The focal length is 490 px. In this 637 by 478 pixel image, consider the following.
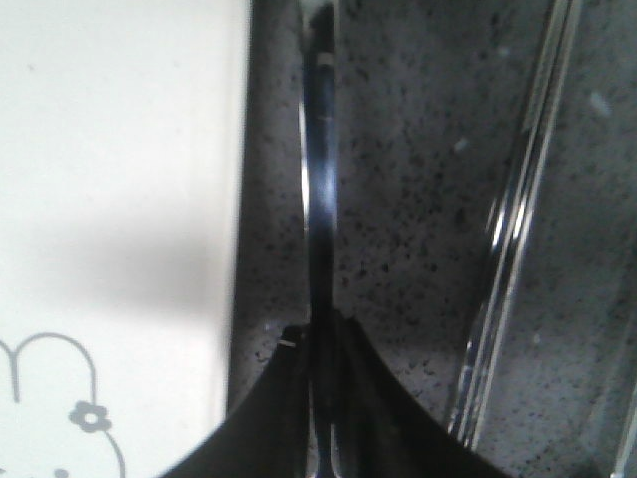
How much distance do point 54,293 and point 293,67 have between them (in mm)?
91

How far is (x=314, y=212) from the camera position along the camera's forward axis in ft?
0.44

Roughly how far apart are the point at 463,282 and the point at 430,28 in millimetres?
72

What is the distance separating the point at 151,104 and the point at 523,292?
0.388ft

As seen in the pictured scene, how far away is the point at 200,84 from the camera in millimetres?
123

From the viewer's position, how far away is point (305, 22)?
0.398 feet

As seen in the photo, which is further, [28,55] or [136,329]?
[136,329]

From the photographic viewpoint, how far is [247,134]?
0.13 m

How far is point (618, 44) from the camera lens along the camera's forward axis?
13.0 cm

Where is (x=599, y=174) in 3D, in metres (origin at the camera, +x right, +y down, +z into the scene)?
(0.079, -0.018, 0.140)

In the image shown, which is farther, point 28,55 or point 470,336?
point 470,336

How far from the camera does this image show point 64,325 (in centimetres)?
14.2

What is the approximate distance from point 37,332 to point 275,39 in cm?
10.5

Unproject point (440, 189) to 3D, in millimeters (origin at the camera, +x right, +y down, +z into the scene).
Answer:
(34, -14, 138)

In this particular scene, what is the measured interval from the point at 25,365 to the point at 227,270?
67 millimetres

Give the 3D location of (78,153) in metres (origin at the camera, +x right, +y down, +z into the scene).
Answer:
(-0.062, -0.022, 0.127)

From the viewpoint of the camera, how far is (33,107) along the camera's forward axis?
123 mm

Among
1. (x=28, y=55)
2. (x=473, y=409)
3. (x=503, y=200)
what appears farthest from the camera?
(x=473, y=409)

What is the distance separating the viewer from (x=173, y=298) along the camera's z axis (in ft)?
0.46

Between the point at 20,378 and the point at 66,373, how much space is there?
0.01m

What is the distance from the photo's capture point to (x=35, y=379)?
146 mm

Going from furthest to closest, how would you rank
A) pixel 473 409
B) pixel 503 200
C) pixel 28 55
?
pixel 473 409, pixel 503 200, pixel 28 55
